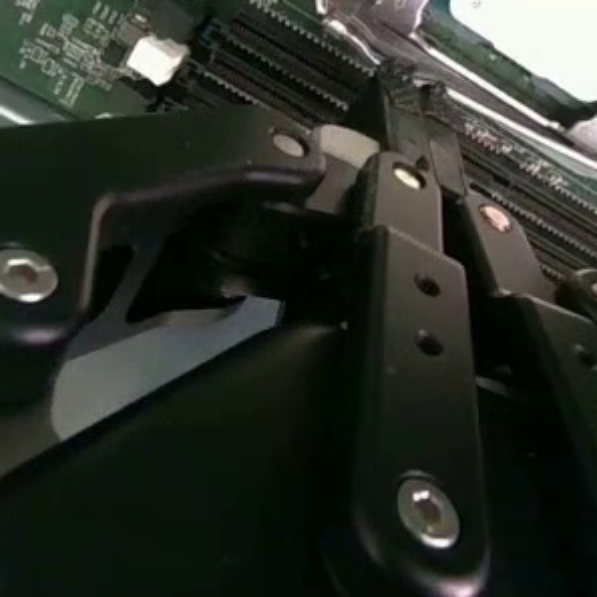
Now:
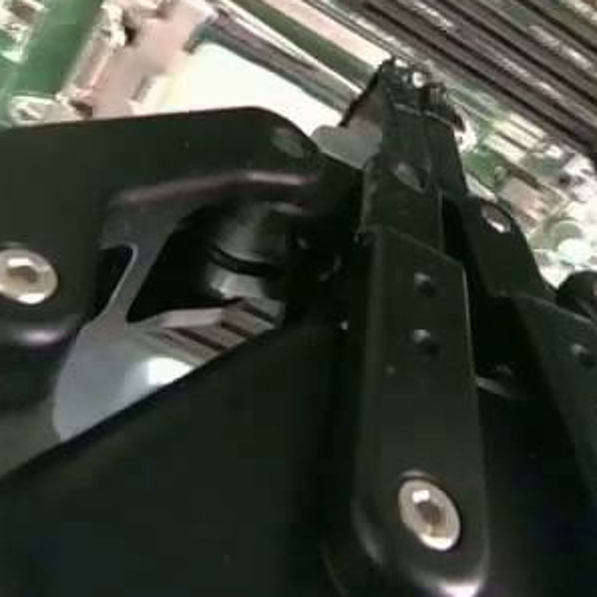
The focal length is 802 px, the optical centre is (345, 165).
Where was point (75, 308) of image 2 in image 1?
on the gripper
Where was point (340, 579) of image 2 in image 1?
on the gripper
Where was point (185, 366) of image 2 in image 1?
hidden
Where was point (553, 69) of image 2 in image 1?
out of view
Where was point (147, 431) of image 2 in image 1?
on the gripper
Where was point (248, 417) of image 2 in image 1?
on the gripper
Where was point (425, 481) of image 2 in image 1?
on the gripper
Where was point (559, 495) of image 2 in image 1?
on the gripper
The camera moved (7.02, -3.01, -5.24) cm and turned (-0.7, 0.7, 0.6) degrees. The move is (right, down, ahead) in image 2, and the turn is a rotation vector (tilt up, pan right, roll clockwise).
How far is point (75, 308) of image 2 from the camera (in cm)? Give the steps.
Same point in image 1: it moves with the camera, so can't triangulate
Depth ≈ 7.0 cm
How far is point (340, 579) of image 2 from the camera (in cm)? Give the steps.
Same point in image 1: it moves with the camera, so can't triangulate
Depth ≈ 6.1 cm
